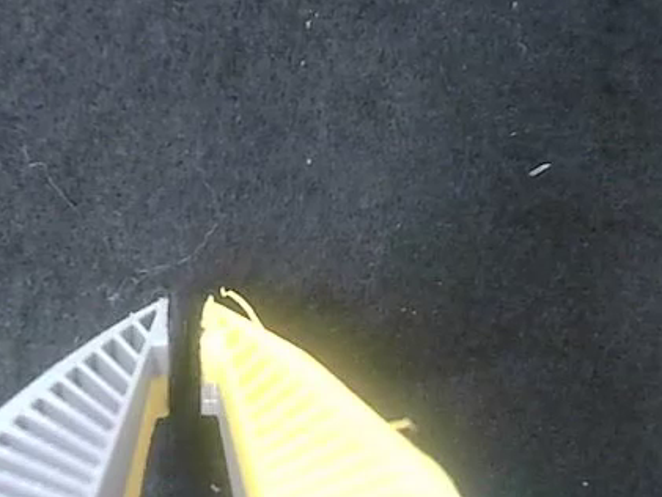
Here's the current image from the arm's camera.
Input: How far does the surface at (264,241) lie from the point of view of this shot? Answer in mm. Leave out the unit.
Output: 147
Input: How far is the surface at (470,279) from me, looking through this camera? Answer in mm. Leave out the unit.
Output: 151
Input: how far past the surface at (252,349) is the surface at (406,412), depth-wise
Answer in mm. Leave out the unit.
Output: 35
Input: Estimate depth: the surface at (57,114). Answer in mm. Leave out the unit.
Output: 143
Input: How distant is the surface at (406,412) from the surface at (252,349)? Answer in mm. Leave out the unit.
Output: 48
